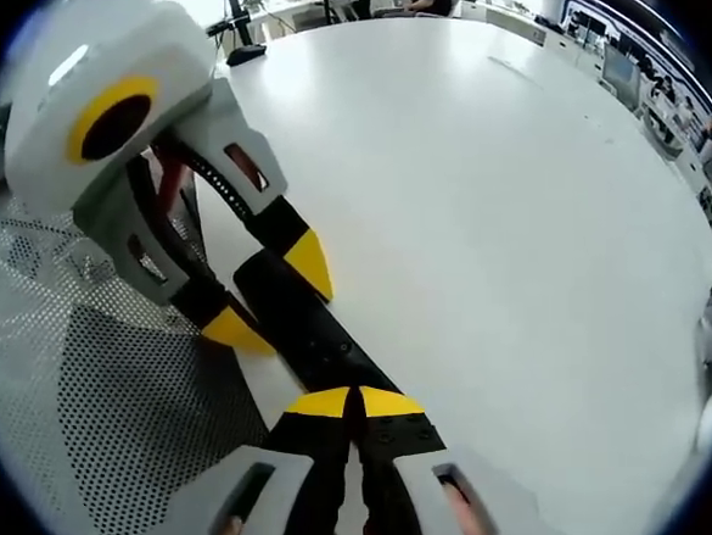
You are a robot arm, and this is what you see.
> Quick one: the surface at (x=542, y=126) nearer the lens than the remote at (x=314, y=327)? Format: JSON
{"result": false}
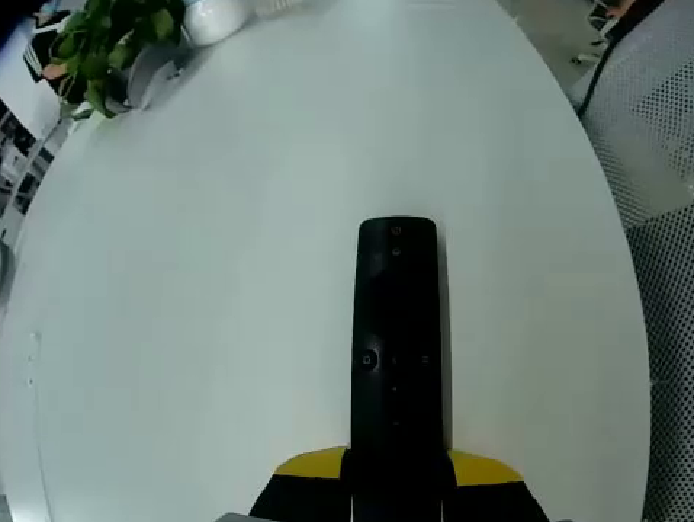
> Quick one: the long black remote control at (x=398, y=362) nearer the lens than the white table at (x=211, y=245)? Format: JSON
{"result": true}
